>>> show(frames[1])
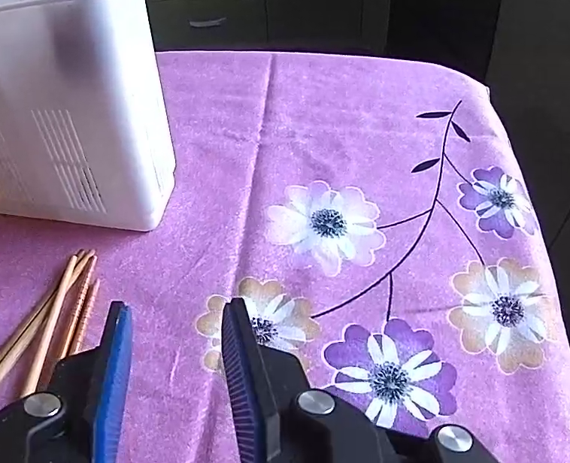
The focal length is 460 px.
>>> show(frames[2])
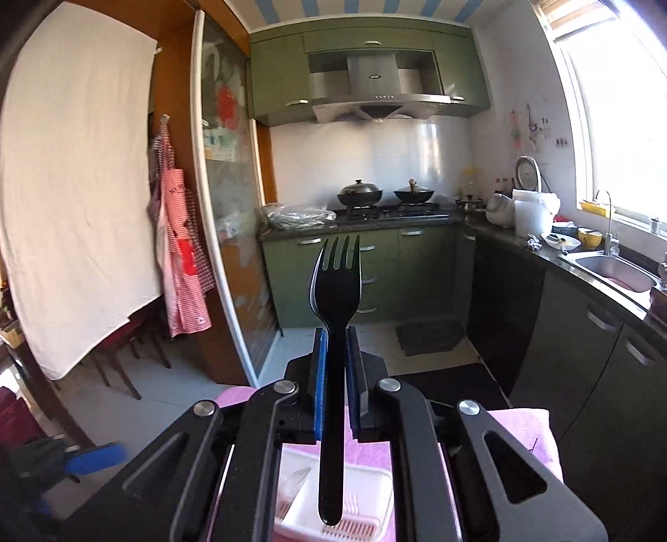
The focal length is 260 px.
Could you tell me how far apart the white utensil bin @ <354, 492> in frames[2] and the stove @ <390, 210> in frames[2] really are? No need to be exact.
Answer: roughly 180 centimetres
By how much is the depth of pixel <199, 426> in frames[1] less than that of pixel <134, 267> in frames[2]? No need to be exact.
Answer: 66 centimetres
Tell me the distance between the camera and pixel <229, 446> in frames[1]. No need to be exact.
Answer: roughly 20 centimetres
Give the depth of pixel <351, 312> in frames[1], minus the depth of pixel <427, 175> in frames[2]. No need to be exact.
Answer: -167 centimetres
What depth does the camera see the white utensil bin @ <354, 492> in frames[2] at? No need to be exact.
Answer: roughly 14 centimetres
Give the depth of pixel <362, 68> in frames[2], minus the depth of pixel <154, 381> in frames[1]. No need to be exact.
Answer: 117 centimetres
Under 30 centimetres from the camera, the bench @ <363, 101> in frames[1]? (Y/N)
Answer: N
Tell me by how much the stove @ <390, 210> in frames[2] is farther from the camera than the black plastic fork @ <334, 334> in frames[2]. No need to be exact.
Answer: roughly 166 centimetres
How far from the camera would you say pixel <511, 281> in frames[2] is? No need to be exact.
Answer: roughly 94 centimetres
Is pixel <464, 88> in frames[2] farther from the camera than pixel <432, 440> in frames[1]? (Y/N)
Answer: Y
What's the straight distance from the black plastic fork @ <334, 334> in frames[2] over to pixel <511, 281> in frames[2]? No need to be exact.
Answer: roughly 114 centimetres
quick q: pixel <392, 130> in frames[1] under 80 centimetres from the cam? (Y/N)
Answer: Y
